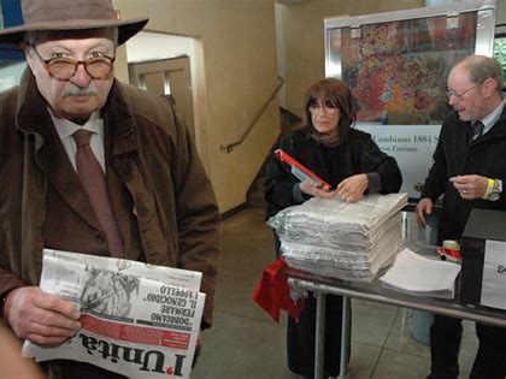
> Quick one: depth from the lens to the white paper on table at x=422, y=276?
188 cm
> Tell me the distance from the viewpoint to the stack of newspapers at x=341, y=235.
181 cm
